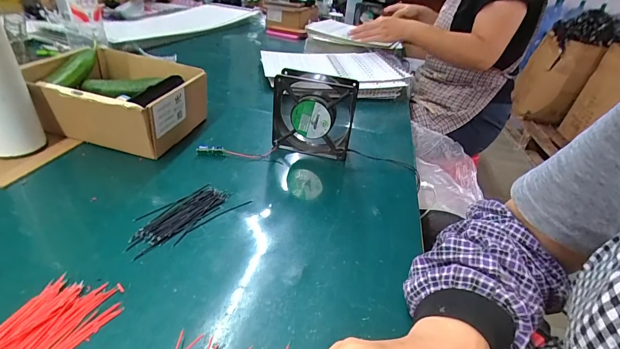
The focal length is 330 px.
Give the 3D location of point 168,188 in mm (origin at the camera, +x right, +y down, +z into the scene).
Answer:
(-180, 18, 423)

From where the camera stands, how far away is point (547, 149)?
1.855 meters

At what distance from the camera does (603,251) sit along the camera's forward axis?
0.228 metres

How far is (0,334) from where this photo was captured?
25.2 centimetres

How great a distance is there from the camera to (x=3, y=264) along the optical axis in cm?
31.3

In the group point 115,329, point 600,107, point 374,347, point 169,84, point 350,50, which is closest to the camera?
point 374,347

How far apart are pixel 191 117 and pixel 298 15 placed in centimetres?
95.0

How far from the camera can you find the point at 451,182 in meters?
0.769

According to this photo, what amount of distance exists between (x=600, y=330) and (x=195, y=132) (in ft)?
1.726

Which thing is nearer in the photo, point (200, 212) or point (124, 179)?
point (200, 212)

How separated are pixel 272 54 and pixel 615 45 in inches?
75.25

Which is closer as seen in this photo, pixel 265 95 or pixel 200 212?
pixel 200 212

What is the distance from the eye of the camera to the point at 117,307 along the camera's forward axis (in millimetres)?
286

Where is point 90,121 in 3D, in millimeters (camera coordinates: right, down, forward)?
(-302, -72, 458)

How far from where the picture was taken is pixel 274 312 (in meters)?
0.298

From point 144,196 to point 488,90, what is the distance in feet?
3.095

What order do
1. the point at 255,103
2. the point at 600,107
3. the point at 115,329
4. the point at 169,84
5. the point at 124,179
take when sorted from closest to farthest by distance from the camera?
1. the point at 115,329
2. the point at 124,179
3. the point at 169,84
4. the point at 255,103
5. the point at 600,107

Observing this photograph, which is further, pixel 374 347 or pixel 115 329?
pixel 115 329

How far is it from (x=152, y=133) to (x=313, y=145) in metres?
0.240

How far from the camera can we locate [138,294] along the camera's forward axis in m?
0.301

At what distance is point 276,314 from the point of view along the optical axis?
0.296 metres

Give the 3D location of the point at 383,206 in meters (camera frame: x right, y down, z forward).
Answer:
(0.097, 0.042, 0.439)

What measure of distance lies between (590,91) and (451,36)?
4.592 feet
